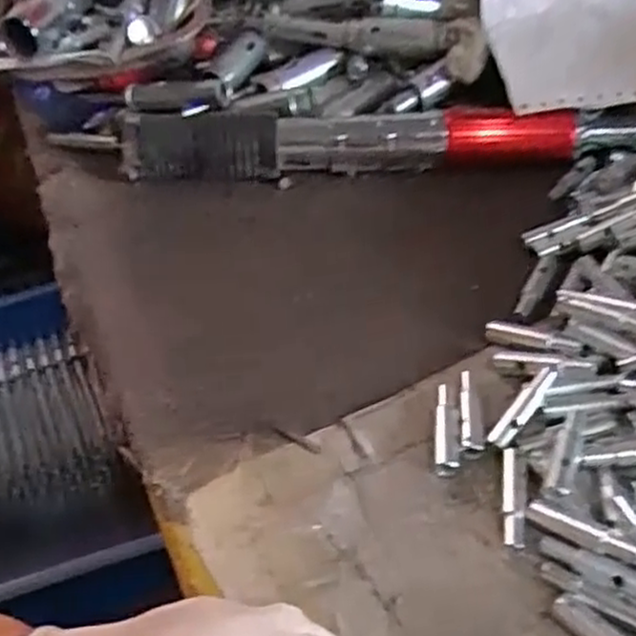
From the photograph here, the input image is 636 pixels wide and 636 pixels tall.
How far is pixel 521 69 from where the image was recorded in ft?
1.746

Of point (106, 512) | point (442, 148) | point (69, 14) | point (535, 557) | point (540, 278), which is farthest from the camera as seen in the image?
point (106, 512)

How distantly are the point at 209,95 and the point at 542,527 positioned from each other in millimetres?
372

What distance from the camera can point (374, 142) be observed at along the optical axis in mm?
502

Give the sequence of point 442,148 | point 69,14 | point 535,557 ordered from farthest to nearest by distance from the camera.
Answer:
1. point 69,14
2. point 442,148
3. point 535,557

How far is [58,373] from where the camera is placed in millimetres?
675

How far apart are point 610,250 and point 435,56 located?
0.649 feet

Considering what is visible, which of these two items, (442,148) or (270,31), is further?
(270,31)

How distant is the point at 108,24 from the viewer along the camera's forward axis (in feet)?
1.839

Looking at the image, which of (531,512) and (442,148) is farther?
(442,148)

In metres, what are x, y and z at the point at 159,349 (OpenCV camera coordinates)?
(-0.122, 0.024, 0.578)

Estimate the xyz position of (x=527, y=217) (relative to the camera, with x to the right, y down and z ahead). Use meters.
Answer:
(0.145, -0.069, 0.520)

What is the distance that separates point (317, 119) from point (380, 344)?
17.9cm

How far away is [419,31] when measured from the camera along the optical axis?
539 millimetres

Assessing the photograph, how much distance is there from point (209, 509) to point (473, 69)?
0.351 m

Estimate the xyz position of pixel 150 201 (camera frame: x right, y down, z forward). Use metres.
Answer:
(-0.116, -0.080, 0.525)

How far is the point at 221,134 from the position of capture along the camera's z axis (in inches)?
19.61

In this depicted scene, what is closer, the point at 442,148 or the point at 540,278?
the point at 540,278

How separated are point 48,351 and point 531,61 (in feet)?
1.551

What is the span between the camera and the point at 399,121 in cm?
50.2

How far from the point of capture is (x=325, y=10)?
1.899ft

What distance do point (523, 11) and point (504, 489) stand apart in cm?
36.3

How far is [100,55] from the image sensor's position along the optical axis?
550 millimetres
